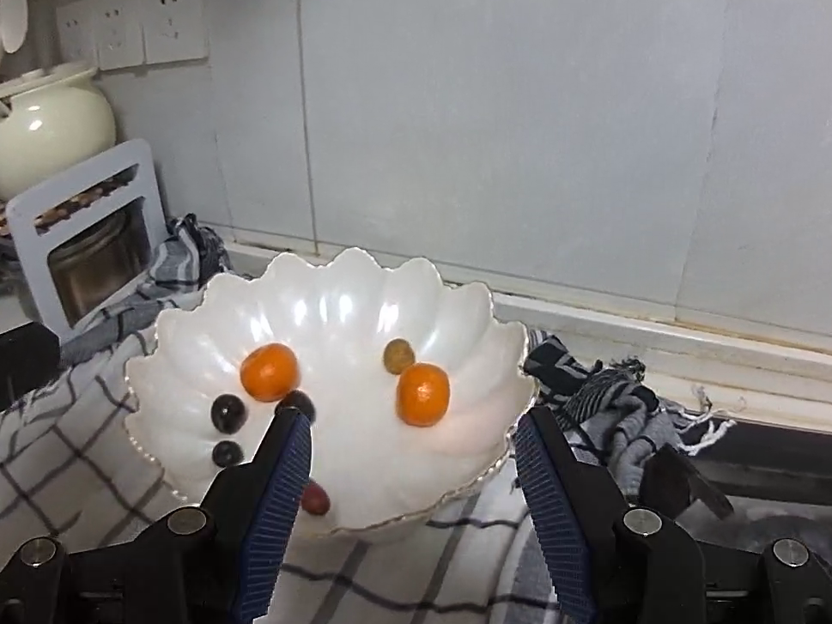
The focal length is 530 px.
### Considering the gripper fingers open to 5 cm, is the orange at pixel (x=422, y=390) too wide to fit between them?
no

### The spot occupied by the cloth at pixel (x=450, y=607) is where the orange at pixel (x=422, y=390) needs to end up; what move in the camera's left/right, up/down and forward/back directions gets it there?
right by 1.5 cm; down by 10.8 cm; back by 10.1 cm

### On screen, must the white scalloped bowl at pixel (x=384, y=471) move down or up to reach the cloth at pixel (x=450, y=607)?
down

